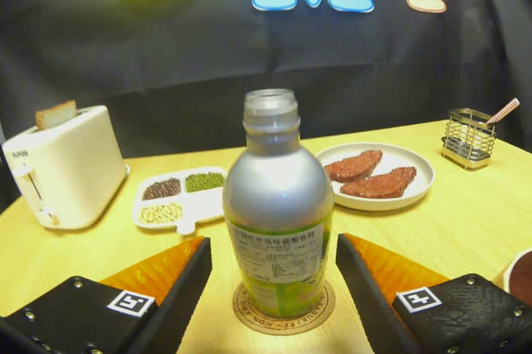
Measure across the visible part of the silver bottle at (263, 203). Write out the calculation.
Actual size ≈ 5.2 cm
Endpoints: (223, 203), (333, 203)
Size in pixels = 333 - 223 = 110 px
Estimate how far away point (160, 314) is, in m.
0.06
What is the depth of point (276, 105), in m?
0.11
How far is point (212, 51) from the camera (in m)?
0.56
